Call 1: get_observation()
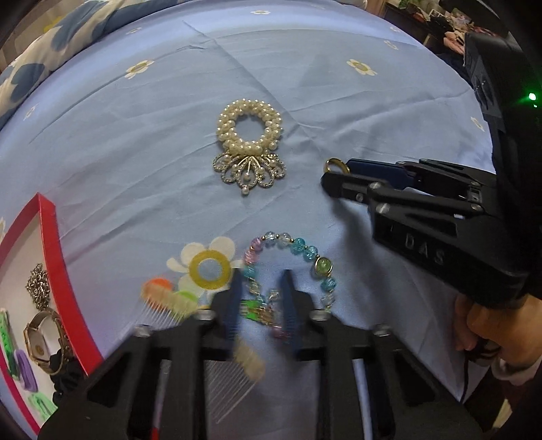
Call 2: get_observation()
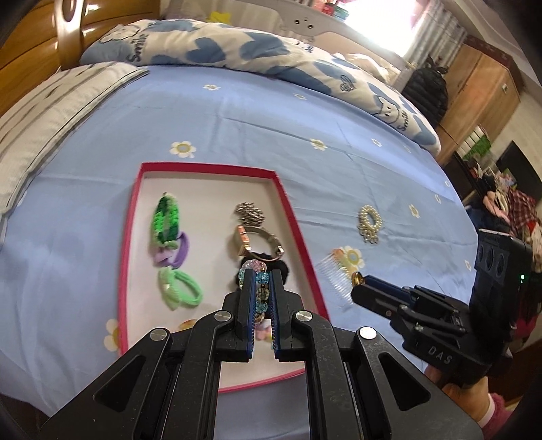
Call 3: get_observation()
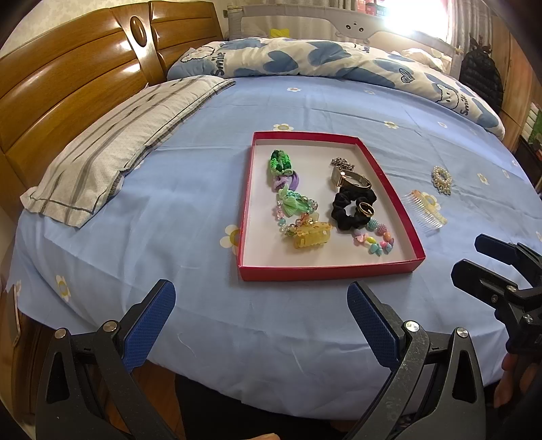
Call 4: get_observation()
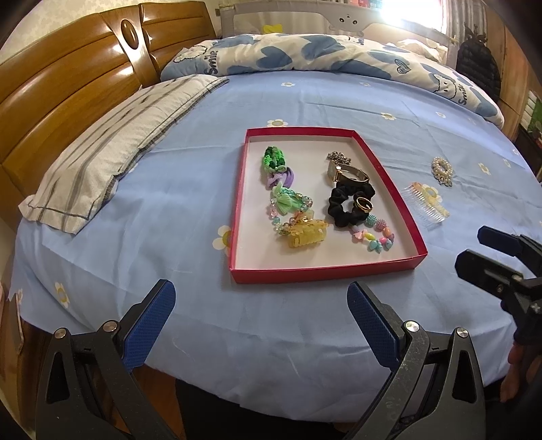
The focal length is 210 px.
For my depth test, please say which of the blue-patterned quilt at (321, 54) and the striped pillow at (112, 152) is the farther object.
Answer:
The blue-patterned quilt
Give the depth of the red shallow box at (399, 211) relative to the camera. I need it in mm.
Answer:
Roughly 228 mm
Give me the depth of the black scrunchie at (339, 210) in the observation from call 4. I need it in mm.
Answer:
Roughly 235 mm
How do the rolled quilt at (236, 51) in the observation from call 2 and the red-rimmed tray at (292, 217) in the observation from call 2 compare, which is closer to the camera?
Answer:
The red-rimmed tray
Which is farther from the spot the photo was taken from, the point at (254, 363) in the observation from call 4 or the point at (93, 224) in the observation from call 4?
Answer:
The point at (93, 224) in the observation from call 4
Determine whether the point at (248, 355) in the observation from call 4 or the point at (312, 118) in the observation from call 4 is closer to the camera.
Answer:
The point at (248, 355) in the observation from call 4
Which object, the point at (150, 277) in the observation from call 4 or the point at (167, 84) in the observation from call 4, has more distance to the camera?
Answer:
The point at (167, 84) in the observation from call 4
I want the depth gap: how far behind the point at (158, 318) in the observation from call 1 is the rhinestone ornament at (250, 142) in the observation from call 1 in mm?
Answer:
Roughly 41 mm
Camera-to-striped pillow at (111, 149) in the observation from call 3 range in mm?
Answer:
Roughly 334 mm
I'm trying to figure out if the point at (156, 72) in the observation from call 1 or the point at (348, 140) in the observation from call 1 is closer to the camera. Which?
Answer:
The point at (348, 140) in the observation from call 1
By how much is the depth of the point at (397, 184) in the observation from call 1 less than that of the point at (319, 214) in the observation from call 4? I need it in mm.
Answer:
126 mm
